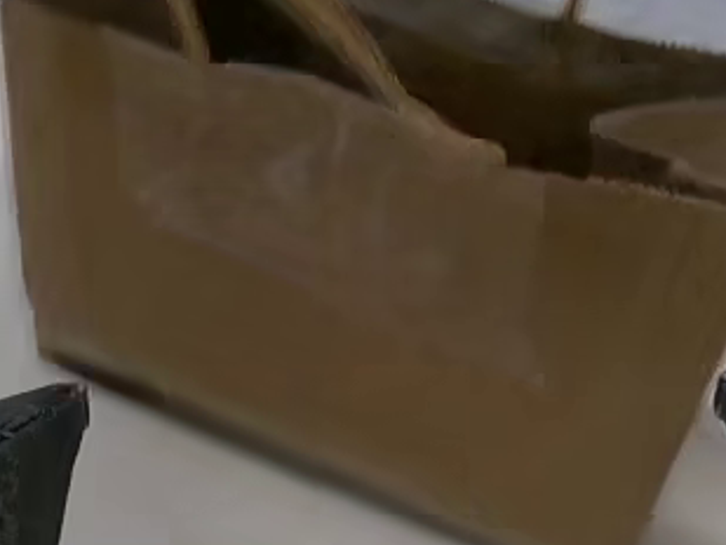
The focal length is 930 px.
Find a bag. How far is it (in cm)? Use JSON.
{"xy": [478, 337], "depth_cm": 22.9}
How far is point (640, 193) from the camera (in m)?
0.195
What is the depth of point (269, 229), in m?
0.239
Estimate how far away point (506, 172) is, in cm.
20.5
